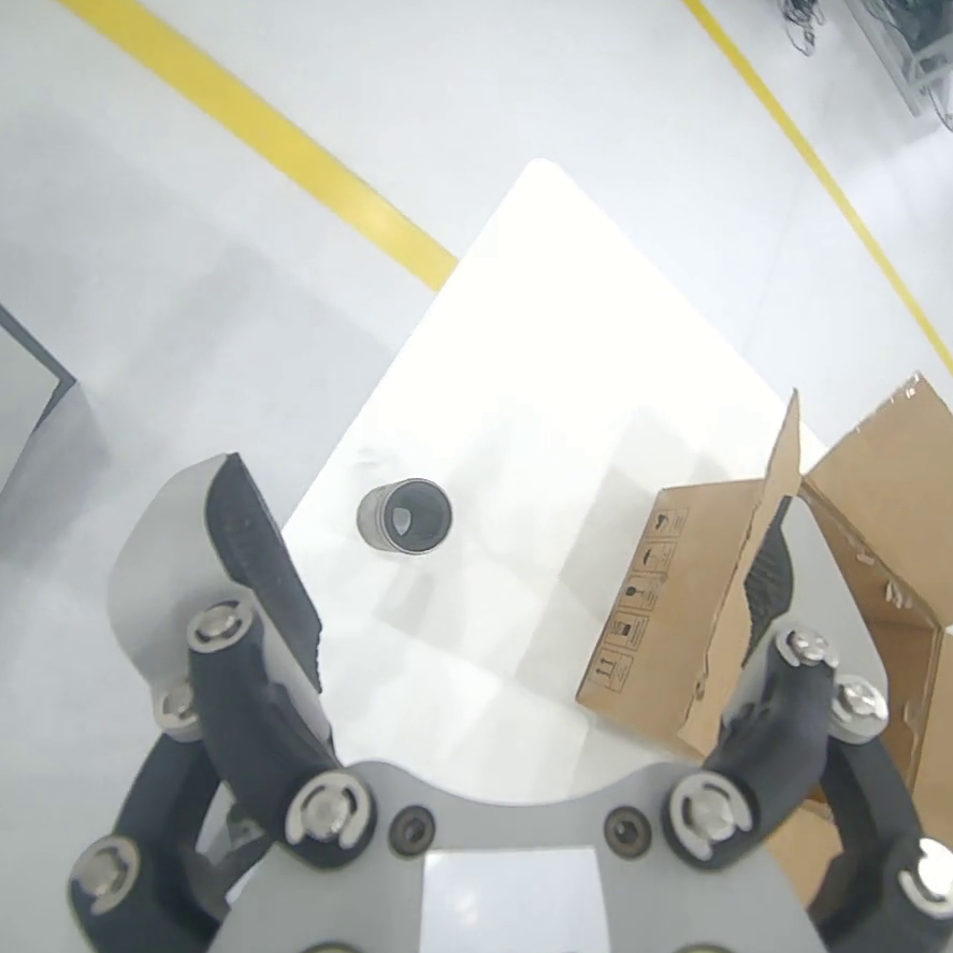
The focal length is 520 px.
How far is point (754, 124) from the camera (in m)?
1.800
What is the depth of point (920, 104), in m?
2.697
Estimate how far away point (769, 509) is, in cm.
31.7
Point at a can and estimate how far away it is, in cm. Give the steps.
Position in the image: (406, 518)
Endpoints: (404, 480), (404, 553)
Size in pixels = 553 − 480 = 73 px
True size ≈ 4.9 cm
Distance from the camera = focal length × true size ÷ size in pixels = 520 × 4.9 ÷ 73 = 34.9 cm
